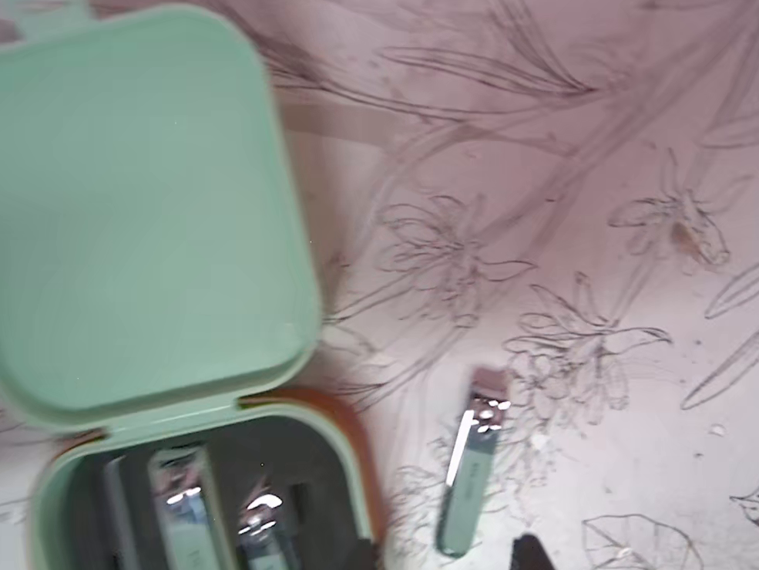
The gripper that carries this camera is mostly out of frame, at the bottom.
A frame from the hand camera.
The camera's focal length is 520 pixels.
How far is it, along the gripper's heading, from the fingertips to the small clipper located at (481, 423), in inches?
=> 2.9 inches.
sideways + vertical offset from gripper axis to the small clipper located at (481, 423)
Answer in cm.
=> Right by 1.0 centimetres, down by 3.4 centimetres.
